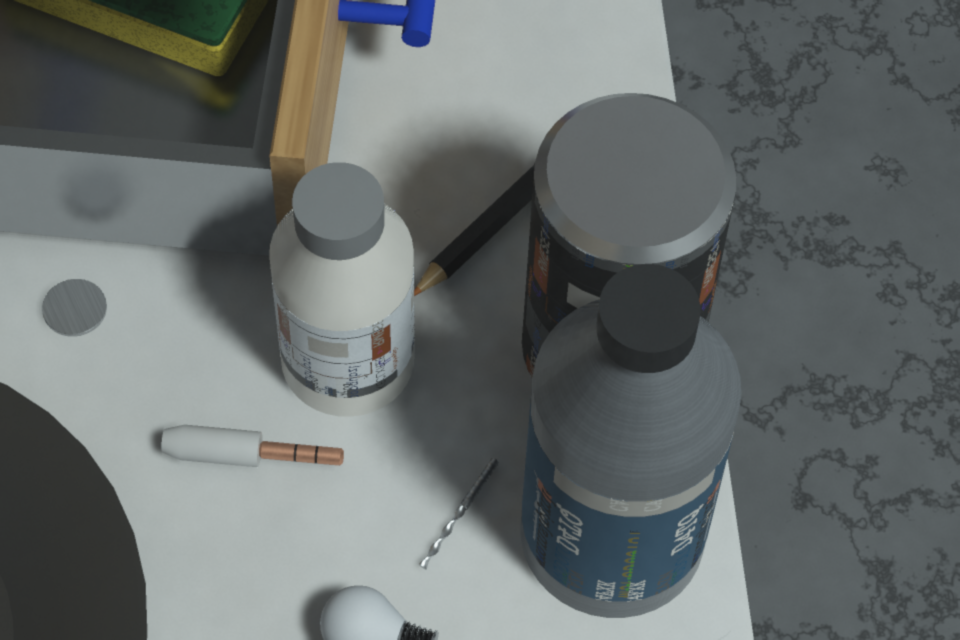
the spot at (753, 415) or the plug located at (240, 447) nearer to camera
a) the plug located at (240, 447)
b) the spot at (753, 415)
-> a
the spot at (121, 89) or the can located at (623, 205) nearer to camera
a) the can located at (623, 205)
b) the spot at (121, 89)
-> a
the spot at (35, 62) or the bottle located at (343, 293) nearer to camera
a) the spot at (35, 62)
b) the bottle located at (343, 293)
-> b
the spot at (657, 365) or the spot at (541, 290) nearer to camera
a) the spot at (541, 290)
b) the spot at (657, 365)
-> b
